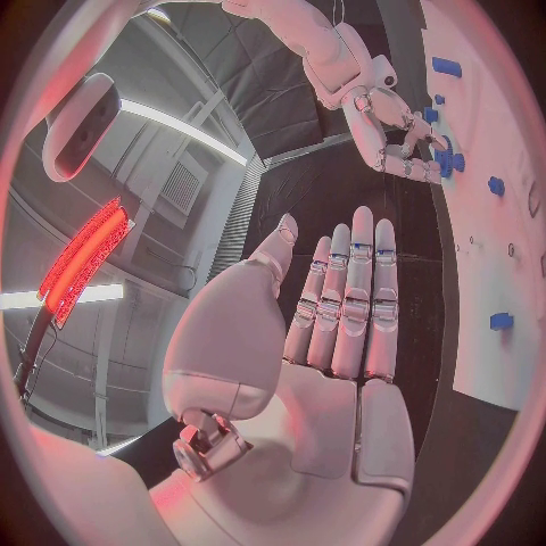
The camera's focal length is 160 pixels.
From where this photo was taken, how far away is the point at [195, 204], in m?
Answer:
2.011 m.
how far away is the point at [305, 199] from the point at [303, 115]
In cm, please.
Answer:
Just about 55.1 cm.
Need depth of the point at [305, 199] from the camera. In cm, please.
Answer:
Approximately 101.7 cm.
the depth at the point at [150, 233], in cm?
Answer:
Estimated at 166.9 cm.
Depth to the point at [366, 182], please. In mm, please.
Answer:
765 mm, roughly.
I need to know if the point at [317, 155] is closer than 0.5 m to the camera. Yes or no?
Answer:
no
